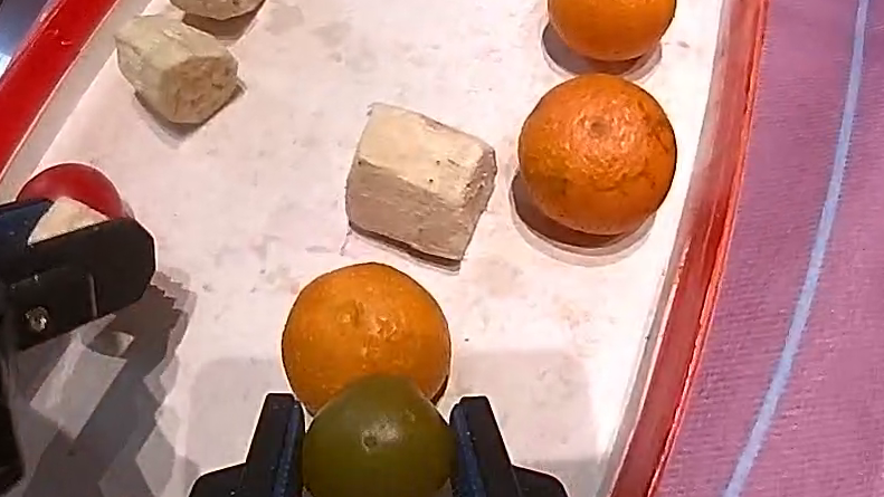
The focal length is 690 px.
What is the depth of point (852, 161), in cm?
14.9
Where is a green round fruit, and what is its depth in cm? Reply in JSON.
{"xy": [377, 456], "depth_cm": 10.7}
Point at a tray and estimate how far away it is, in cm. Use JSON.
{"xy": [414, 2], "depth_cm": 20.3}
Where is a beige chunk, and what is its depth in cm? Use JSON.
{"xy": [420, 179], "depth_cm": 14.4}
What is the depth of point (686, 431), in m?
0.13
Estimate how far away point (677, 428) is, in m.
0.11
